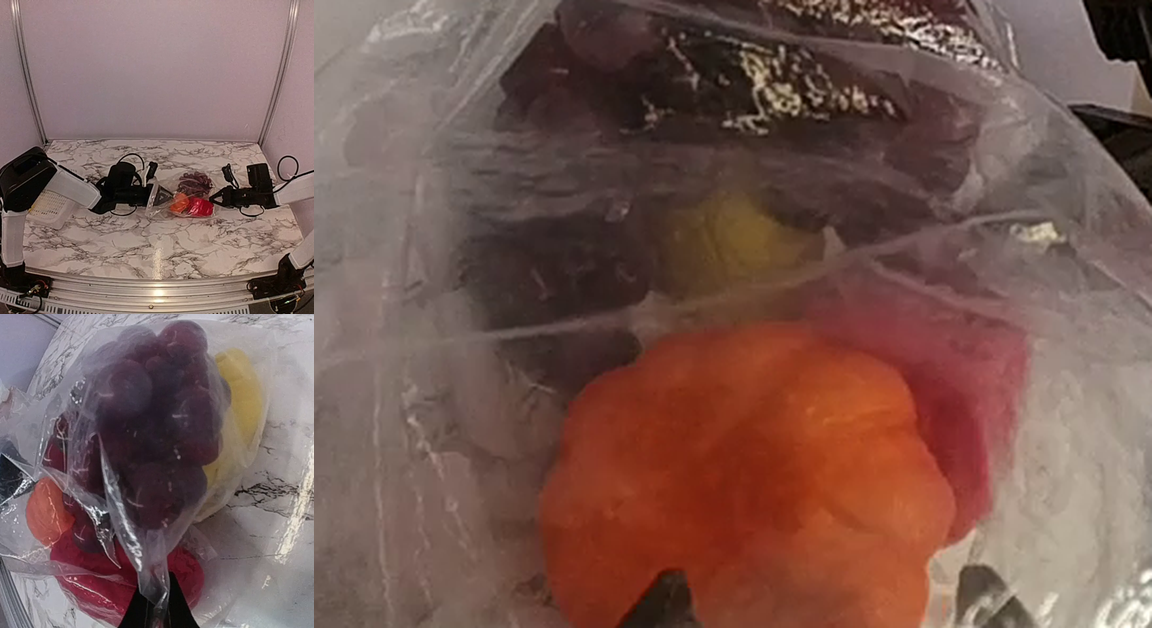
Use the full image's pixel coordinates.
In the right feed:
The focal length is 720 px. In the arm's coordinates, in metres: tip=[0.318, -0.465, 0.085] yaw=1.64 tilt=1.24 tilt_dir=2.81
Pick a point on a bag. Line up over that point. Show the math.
Bag: pixel (340, 408)
Spot straight below the gripper: (567, 614)
Error right in the image ≈ -0.058 m
Error up in the image ≈ 0.030 m
Image right, in the arm's axes = (cos(yaw), sin(yaw)) = (cos(1.64), sin(1.64)) = (-0.069, 0.998)
Image up, in the arm's axes = (-sin(yaw), cos(yaw)) = (-0.998, -0.069)
Move = error right * image right + error up * image up = -0.058 * (-0.069, 0.998) + 0.030 * (-0.998, -0.069) = (-0.026, -0.060) m
Goal = tip + move = (0.318, -0.465) + (-0.026, -0.060) = (0.292, -0.525) m
Length of the move = sqrt((-0.026)^2 + (-0.060)^2) = 0.065 m
Lined up already (within 0.02 m)? 0.065 >= 0.02, so no
